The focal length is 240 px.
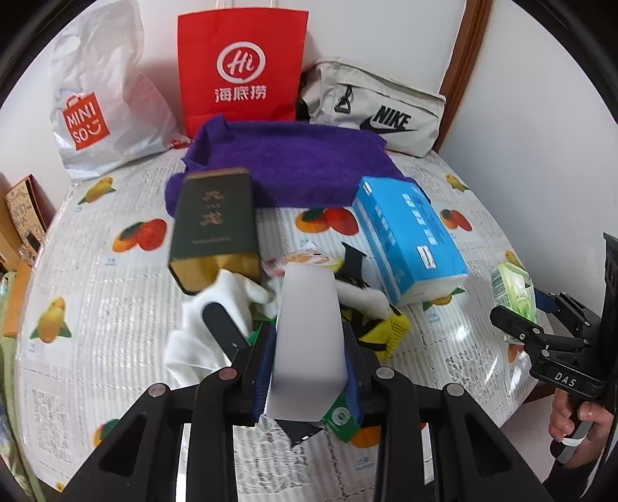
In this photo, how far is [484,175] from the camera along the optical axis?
0.509 metres

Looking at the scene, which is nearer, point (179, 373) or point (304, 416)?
point (304, 416)

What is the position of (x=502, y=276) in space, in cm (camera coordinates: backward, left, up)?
(-16.5, -18.4, -0.7)

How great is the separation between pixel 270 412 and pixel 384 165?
1.300 ft

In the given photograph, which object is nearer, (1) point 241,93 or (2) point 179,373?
(2) point 179,373

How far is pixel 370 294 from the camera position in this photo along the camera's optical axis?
0.188 m

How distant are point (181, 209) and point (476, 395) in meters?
0.374

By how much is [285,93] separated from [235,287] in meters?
0.396

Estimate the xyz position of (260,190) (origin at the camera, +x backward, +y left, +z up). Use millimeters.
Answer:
(-275, 54, 95)

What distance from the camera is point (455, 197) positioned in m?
0.414

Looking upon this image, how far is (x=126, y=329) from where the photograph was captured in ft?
0.600

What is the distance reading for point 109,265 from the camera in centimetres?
21.6

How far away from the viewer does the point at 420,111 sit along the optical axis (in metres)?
0.407

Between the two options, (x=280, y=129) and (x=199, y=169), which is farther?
(x=280, y=129)

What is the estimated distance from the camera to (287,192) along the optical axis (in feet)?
0.934

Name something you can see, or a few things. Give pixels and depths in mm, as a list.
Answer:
- white foam block [309, 332]: 103 mm

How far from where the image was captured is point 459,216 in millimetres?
371

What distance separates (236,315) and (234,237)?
2.47 inches
